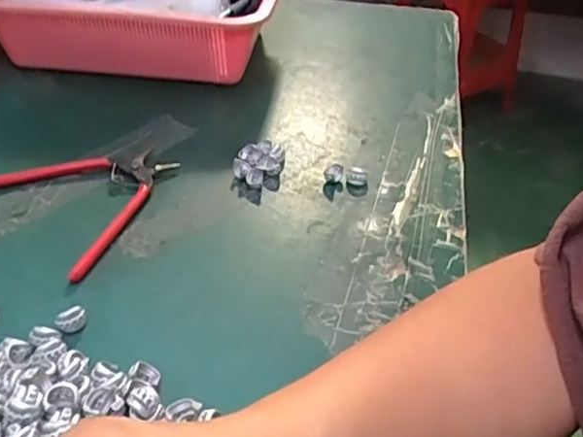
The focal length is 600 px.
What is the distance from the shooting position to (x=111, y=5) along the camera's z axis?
1.758 feet

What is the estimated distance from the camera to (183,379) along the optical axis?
335mm

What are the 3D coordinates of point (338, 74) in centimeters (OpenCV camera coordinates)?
(4.9, -15.1, 62.9)

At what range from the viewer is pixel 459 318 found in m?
0.293

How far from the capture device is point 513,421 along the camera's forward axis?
278 millimetres

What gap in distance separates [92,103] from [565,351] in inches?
18.26

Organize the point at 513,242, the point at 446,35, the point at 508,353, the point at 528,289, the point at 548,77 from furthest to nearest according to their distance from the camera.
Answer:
the point at 548,77
the point at 513,242
the point at 446,35
the point at 528,289
the point at 508,353

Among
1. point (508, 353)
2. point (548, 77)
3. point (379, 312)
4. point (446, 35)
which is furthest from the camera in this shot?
point (548, 77)

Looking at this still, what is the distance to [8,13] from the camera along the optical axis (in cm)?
54.7

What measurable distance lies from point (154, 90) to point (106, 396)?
35.9 cm

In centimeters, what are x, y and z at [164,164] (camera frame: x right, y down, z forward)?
(-10.3, -4.4, 48.5)

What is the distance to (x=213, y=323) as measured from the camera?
366mm

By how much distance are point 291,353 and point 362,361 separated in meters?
0.091

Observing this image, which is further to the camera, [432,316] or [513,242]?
[513,242]

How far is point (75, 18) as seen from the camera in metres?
0.539

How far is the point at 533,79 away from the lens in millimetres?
2136

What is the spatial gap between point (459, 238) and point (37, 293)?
295 mm

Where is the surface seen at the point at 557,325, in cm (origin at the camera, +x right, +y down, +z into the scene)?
(12.6, 5.1, 28.6)

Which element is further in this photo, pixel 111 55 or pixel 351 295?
pixel 111 55

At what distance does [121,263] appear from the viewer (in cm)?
40.7

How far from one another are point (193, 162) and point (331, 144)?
0.123 meters

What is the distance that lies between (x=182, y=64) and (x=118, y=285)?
0.263 meters

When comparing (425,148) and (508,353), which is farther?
(425,148)
